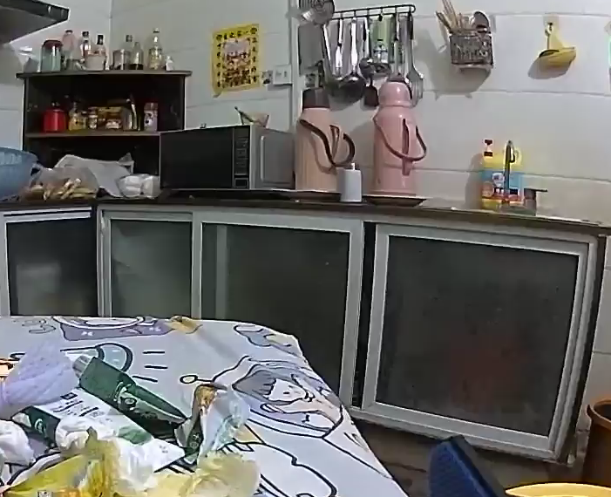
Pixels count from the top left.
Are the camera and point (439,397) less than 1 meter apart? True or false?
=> false
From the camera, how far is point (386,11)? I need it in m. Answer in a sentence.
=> It's 1.98 meters away.
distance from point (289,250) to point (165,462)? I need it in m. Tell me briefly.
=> Around 1.23 meters, point to point.
